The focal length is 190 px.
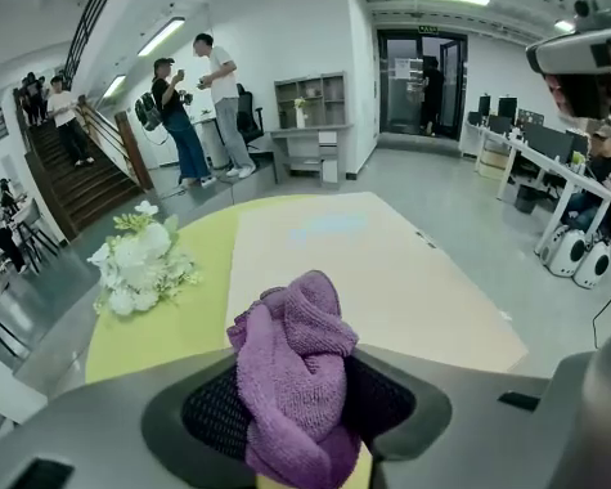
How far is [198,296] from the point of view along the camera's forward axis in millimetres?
252

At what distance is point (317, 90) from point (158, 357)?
2.58 metres

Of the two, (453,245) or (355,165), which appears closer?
(453,245)

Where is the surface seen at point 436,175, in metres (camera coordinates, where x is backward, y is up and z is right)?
(-2.478, 1.028, 1.941)

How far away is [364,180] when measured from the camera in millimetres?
2430

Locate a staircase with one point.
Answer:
(90, 188)

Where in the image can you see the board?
(364, 273)

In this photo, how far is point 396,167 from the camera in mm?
2771

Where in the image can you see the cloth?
(293, 377)

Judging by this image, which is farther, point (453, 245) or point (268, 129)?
point (268, 129)

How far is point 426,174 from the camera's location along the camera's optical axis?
2.51 metres

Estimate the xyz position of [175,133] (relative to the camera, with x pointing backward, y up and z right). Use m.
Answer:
(-1.807, 1.298, -1.490)

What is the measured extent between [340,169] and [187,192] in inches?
71.66

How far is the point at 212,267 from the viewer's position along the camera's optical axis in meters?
0.30

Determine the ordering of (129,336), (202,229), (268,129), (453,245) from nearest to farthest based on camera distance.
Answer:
1. (129,336)
2. (202,229)
3. (453,245)
4. (268,129)

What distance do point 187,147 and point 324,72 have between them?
6.000ft

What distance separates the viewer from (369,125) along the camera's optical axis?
9.299ft

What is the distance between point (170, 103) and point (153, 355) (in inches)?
98.85

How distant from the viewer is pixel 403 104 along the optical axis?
3487mm

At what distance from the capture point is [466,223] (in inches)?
60.38
